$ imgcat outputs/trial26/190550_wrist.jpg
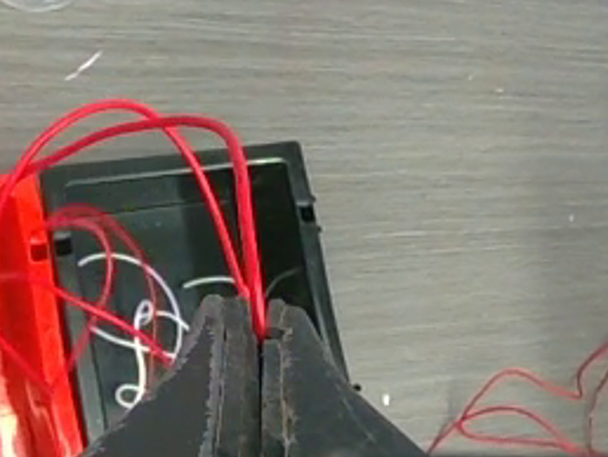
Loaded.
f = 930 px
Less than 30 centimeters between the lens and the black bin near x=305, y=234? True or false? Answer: False.
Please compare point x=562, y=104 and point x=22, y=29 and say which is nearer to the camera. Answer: Point x=22, y=29.
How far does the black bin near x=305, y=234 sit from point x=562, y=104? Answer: 25.2 centimeters.
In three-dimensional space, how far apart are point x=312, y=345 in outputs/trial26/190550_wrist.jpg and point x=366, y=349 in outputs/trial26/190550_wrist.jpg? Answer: 38.9 centimeters.
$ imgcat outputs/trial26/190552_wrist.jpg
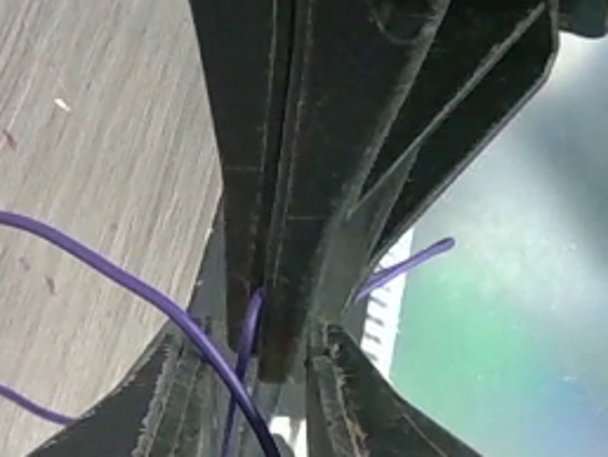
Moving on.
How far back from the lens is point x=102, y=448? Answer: 8.8 centimeters.
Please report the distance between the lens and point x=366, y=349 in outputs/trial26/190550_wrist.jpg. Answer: 50.8 centimeters.
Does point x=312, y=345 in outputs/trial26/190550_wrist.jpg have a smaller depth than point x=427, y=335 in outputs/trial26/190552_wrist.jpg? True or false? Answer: True.
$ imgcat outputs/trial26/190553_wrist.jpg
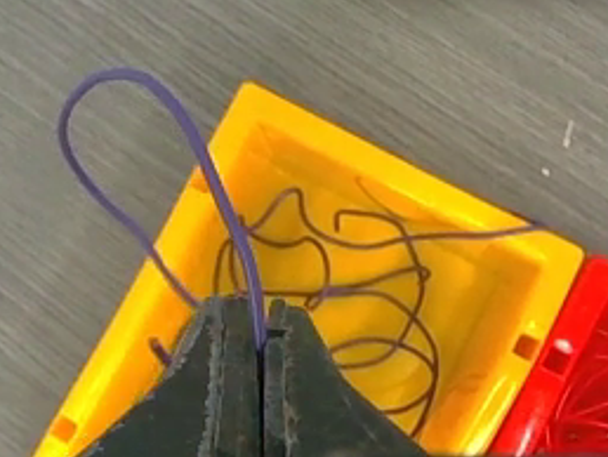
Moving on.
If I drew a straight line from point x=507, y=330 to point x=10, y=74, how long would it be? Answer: 22.4 centimeters.
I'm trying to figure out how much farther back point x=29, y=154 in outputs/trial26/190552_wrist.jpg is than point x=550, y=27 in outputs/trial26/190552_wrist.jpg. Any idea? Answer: 28.2 centimeters.
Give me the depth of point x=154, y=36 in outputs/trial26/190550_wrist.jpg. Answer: 49.2 centimeters.
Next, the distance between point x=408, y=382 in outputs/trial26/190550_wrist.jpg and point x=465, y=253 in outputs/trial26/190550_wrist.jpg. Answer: 8.5 centimeters.
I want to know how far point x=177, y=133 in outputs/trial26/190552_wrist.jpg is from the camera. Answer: 49.4 centimeters.
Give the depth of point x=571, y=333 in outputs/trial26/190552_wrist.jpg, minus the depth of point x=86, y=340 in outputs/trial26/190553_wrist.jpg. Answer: 26.7 centimeters.
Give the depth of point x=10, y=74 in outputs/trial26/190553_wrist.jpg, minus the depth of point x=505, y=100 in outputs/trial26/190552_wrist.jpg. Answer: 20.5 centimeters.
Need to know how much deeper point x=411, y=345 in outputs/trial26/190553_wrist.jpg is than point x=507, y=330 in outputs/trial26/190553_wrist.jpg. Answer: 7.0 centimeters.
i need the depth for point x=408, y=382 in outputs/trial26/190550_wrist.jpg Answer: 51.4 centimeters.
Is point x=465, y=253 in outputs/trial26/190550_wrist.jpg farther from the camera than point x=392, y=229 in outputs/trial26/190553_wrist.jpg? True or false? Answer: True.
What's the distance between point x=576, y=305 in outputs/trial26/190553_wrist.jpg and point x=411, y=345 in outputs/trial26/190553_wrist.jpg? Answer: 8.8 centimeters.
